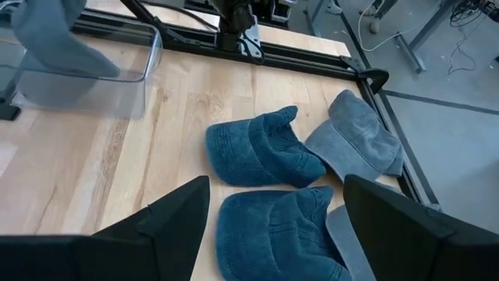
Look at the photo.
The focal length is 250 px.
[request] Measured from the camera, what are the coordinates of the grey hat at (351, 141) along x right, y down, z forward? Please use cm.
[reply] (19.3, 0.2, 48.7)
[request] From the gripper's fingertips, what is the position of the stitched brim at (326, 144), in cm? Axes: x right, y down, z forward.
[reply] (13.2, -1.2, 37.2)
